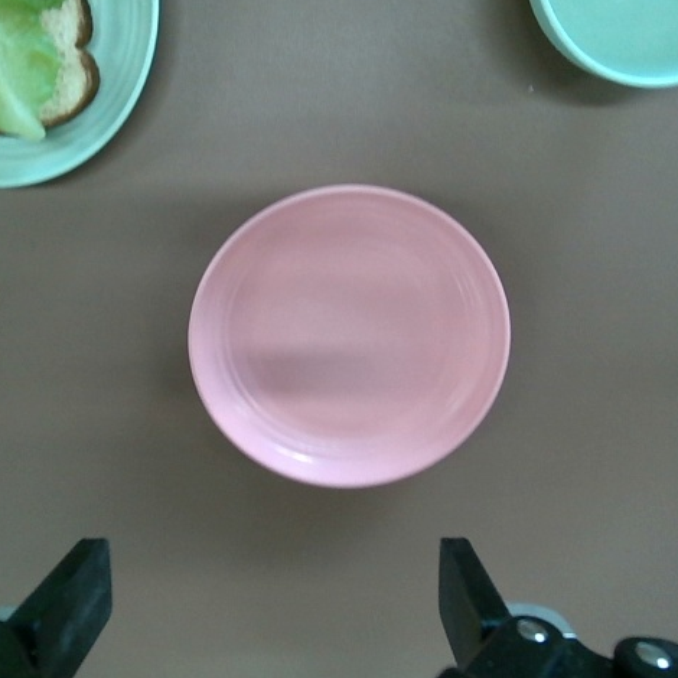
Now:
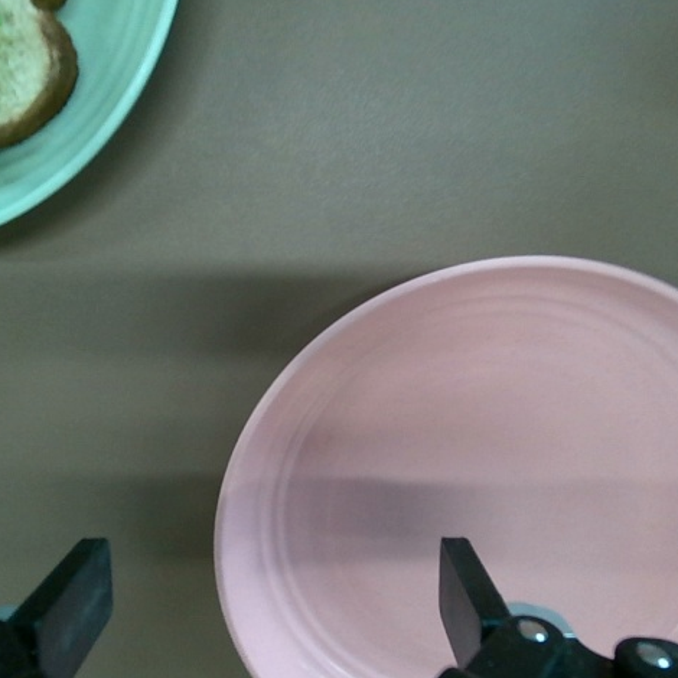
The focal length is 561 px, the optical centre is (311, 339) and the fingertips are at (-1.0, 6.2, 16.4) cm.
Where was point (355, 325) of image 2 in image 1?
[255, 227]
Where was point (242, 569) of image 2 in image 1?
[213, 382]
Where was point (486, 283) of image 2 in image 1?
[330, 201]
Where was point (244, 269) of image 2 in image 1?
[197, 195]
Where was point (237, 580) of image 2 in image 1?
[211, 389]
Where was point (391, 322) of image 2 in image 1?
[277, 225]
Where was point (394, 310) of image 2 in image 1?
[276, 220]
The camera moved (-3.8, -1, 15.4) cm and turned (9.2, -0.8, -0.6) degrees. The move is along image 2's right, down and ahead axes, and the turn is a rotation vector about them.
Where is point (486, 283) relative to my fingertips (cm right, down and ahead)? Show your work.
Same point in image 1: (330, 201)
Lens distortion: small
Without the rotation = (330, 201) rotated by (-9.2, 0.8, 0.6) degrees = (338, 294)
Parallax in x = 338 − 486 = -148 px
Pixels from centre = 338 − 311 = 27 px
Depth = (focal length × move right − pixels from centre × move ahead) ÷ parallax = (561 × (-3.8) − 27 × 15.4) ÷ (-148) = (-2131.8 − 415.8) ÷ (-148) = -2547.6 ÷ (-148) = 17.2 cm
Right of the camera = (x − centre x) × depth ÷ focal length = (486 − 311) × 17.2 ÷ 561 = 5.4 cm
Down from the camera = (y − centre y) × depth ÷ focal length = (283 − 339) × 17.2 ÷ 561 = -1.7 cm
Offset = (right, down, depth) − fingertips = (5.4, -1.7, 17.2) − (-1.0, 6.2, 16.4) = (6.4, -7.9, 0.8) cm
If I closed now, would that point be between the fingertips? no
